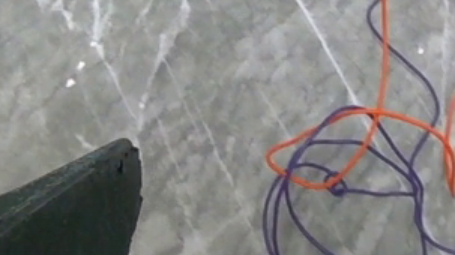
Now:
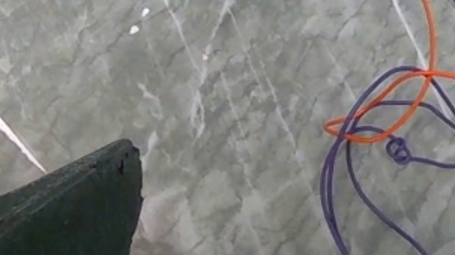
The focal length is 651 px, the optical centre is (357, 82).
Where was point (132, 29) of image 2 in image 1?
[69, 82]
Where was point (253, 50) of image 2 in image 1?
[188, 96]
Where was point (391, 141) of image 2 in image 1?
[327, 175]
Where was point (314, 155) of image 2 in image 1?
[253, 193]
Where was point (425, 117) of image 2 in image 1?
[357, 151]
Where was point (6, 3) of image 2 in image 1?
out of view
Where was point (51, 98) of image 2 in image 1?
out of view
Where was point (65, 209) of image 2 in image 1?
on the gripper
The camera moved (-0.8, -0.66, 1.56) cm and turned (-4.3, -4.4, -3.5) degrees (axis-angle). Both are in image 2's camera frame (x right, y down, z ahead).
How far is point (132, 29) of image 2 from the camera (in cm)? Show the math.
Match in image 1: (69, 82)
Lens distortion: small
With the camera's turn undone = (69, 82) rotated by (4.3, 4.4, 3.5) degrees = (128, 18)
Shift in y = 18 − 29 = -11 px
Pixels from centre = 18 − 82 = -64 px
Depth = (focal length × move down − pixels from centre × move ahead) / shift = (651 × (-0.66) − (-64) × 1.56) / (-11) = (-429.66 − (-99.84)) / (-11) = -329.82 / (-11) = 30.0 cm
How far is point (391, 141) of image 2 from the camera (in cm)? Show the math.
Match in image 1: (327, 175)
Lens distortion: small
With the camera's turn undone = (327, 175) rotated by (4.3, 4.4, 3.5) degrees = (373, 125)
Shift in x = 373 − 391 = -18 px
Pixels from centre = 373 − 357 = 16 px
Depth = (focal length × move right − pixels from centre × move ahead) / shift = (651 × (-0.8) − 16 × 1.56) / (-18) = (-520.8 − 24.96) / (-18) = -545.76 / (-18) = 30.3 cm
